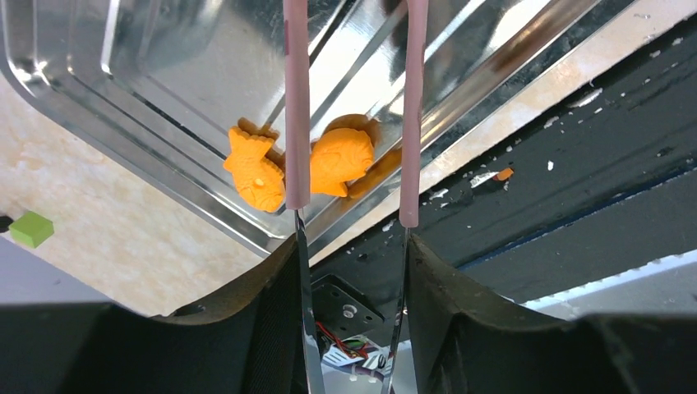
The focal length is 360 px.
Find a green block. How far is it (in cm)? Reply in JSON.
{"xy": [32, 227], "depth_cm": 38.4}
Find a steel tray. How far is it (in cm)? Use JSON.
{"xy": [144, 71], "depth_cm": 22.5}
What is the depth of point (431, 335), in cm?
9.7
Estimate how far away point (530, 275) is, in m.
0.244
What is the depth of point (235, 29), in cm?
19.2
